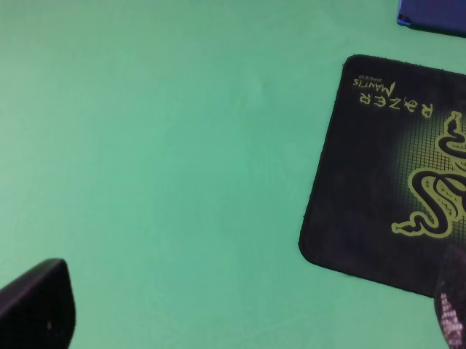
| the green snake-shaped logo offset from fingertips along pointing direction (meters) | 0.256 |
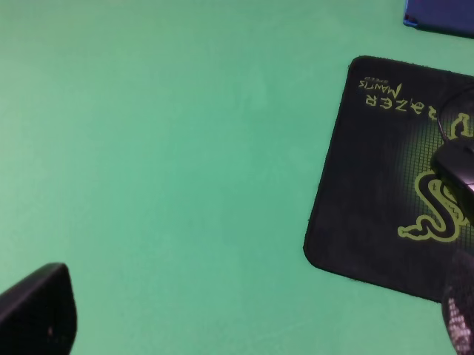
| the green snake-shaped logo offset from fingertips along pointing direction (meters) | 0.229 |
